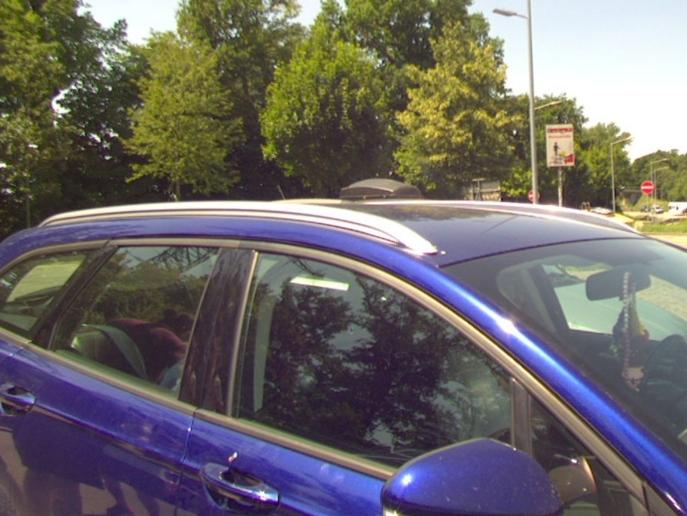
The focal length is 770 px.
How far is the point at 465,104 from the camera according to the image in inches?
926

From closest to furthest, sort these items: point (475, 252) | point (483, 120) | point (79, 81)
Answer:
point (475, 252)
point (483, 120)
point (79, 81)

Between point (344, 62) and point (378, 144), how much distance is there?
13.5 ft

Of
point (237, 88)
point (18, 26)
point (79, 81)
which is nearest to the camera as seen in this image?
point (18, 26)

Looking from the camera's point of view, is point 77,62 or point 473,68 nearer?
point 473,68

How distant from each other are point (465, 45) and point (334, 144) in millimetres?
11787

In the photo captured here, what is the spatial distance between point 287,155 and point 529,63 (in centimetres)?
1283

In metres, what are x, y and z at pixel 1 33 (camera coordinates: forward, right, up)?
(30.42, -13.02, 8.42)

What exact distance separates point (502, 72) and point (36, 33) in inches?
785

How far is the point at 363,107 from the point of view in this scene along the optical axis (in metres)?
34.5

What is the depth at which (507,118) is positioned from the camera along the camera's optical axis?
23.4 meters

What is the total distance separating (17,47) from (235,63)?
15222 millimetres

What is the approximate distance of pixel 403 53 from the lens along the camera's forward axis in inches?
2761

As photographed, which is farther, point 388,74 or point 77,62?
point 388,74

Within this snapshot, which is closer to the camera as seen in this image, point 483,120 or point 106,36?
point 483,120

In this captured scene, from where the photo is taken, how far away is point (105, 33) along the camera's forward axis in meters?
44.0

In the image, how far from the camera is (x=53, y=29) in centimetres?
3632

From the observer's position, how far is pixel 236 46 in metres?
47.3

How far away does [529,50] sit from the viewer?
2616 cm

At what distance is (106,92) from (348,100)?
1288 centimetres

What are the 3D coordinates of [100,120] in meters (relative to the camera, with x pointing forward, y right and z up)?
(38.38, -11.66, 6.52)

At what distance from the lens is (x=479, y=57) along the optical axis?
2373 cm

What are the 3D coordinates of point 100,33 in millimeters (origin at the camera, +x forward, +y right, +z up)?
(43706, -13396, 12163)
